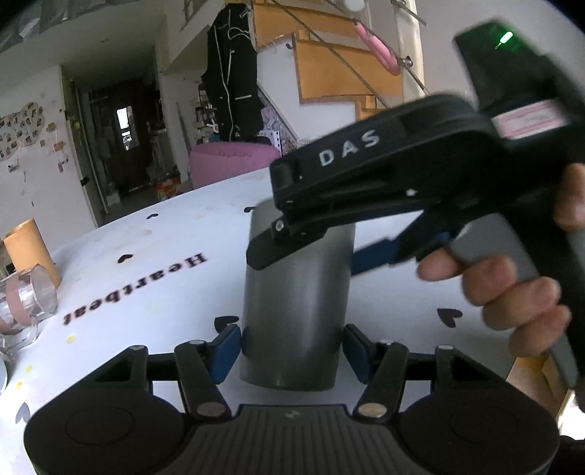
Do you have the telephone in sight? No
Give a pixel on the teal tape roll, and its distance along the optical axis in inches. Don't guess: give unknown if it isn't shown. unknown
